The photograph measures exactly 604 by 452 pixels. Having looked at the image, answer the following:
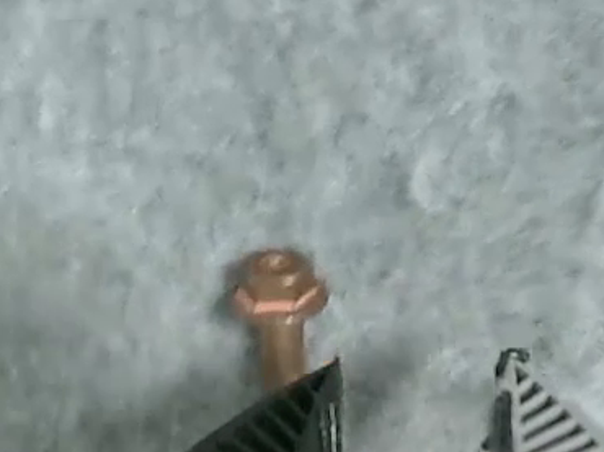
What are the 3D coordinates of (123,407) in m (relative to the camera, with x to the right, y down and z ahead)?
(-0.042, 0.043, 0.180)

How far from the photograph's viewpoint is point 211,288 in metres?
0.164

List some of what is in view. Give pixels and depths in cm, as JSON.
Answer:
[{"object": "copper bolt", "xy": [279, 310], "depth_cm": 15.3}]

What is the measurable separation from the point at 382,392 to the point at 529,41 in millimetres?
82

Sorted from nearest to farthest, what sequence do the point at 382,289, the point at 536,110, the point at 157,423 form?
the point at 536,110, the point at 382,289, the point at 157,423

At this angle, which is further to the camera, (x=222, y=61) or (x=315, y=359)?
(x=315, y=359)

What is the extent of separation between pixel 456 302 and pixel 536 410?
1.99 inches

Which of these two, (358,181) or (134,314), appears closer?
(358,181)

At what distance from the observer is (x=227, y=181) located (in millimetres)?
154

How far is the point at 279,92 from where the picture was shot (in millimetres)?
145

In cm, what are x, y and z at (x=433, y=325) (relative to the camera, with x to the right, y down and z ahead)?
(2.8, 2.2, 15.7)

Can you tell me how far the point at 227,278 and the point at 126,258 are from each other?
22 mm

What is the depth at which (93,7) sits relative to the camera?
0.146 m

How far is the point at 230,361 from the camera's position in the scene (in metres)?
0.170

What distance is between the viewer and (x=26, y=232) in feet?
0.550

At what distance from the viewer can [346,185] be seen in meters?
0.149

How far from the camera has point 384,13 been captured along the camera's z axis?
0.135m
